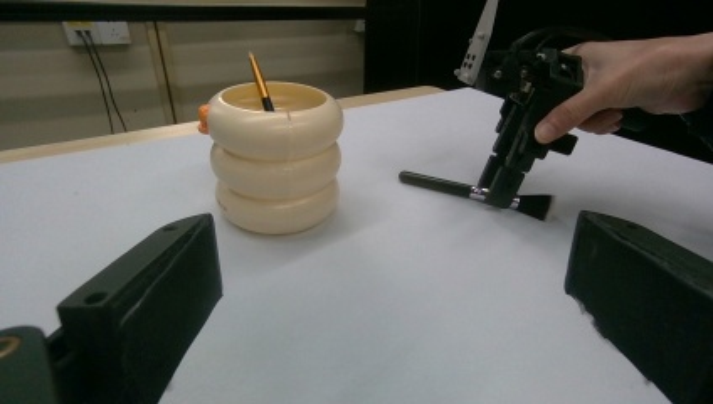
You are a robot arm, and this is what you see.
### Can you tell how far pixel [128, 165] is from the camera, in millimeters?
Close to 369 millimeters.

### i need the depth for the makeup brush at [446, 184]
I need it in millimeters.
The camera is 364 millimeters from the makeup brush at [446, 184].

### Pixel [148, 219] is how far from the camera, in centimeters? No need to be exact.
Pixel [148, 219] sits about 30 centimeters away.

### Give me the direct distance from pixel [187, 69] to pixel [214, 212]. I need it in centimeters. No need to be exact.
About 133 centimeters, straight-line.

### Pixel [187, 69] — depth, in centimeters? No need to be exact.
About 141 centimeters from the camera.

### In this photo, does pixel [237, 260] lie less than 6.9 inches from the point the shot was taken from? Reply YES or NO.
NO

